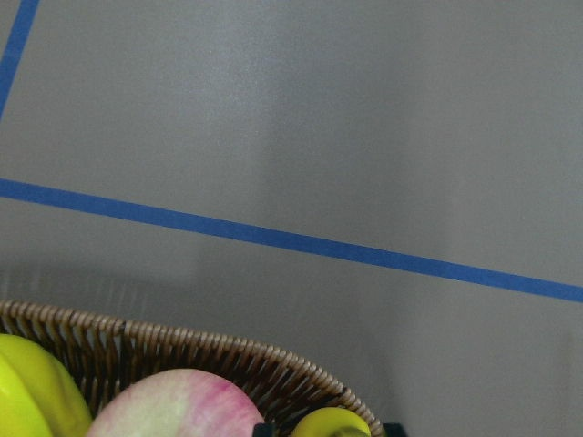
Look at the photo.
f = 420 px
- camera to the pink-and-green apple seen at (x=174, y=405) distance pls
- 16.4 cm.
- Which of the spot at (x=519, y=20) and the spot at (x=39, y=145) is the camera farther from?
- The spot at (x=519, y=20).
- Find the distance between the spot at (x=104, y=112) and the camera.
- 25.0 cm.
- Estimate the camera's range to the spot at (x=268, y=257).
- 25.0 cm.
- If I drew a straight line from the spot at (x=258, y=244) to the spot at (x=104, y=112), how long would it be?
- 12.1 cm.
